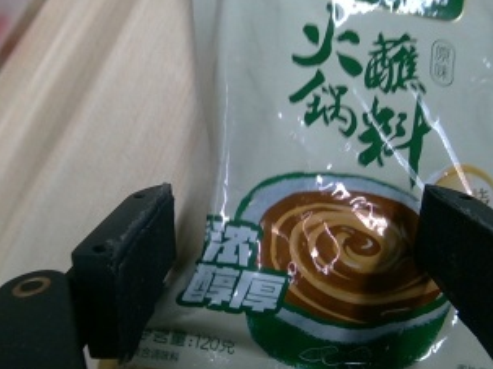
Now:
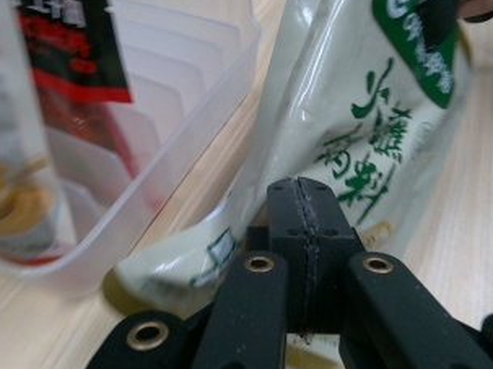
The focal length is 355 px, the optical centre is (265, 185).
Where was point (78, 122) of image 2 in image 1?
out of view
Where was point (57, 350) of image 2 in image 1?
out of view
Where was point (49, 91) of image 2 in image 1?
out of view
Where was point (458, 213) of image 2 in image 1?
out of view
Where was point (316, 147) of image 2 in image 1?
moved
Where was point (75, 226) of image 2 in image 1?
out of view
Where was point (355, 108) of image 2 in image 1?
moved
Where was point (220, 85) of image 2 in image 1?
out of view
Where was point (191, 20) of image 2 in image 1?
out of view
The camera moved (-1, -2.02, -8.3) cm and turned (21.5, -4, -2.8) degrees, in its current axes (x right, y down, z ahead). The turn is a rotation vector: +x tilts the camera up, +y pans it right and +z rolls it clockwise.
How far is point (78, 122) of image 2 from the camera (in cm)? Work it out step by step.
In image 1: out of view, so can't triangulate
Estimated depth ~ 17.4 cm
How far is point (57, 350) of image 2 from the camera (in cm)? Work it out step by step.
In image 1: out of view, so can't triangulate
Estimated depth ~ 17.0 cm
